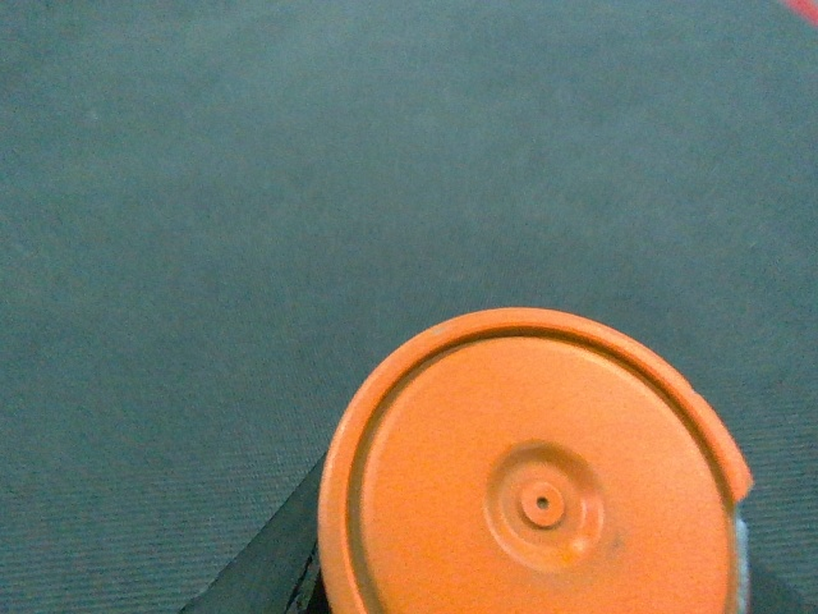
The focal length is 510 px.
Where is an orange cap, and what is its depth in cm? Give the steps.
Location: (524, 463)
Edges: (326, 461), (743, 461)
Span in the image = 743 − 326 = 417 px
True span ≈ 5.1 cm
Distance from the camera = focal length × true span ÷ span in the image = 510 × 5.1 ÷ 417 = 6.2 cm
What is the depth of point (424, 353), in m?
0.066
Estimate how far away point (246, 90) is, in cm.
41.9
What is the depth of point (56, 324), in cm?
25.8
